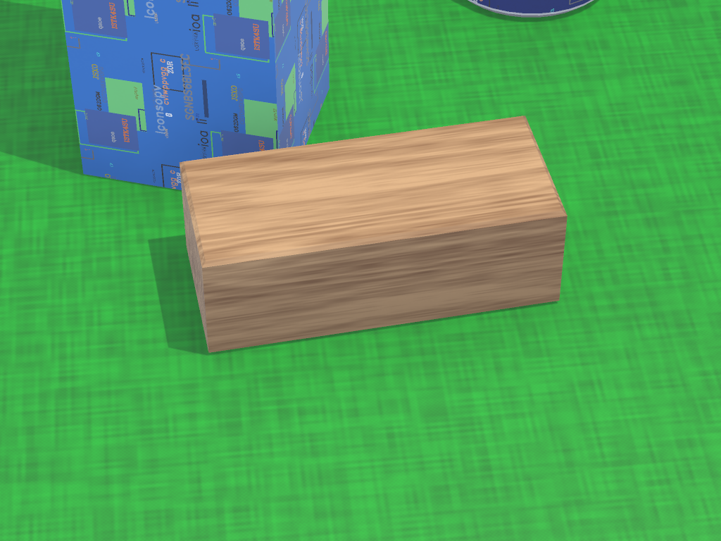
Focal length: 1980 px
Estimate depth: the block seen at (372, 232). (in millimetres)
649mm
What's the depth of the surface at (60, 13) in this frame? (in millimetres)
807mm
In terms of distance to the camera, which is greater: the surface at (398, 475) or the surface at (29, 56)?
The surface at (29, 56)
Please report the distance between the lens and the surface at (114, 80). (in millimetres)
698mm
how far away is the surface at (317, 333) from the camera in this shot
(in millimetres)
671mm
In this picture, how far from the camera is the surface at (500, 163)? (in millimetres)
674mm
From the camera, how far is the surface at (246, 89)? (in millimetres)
686mm
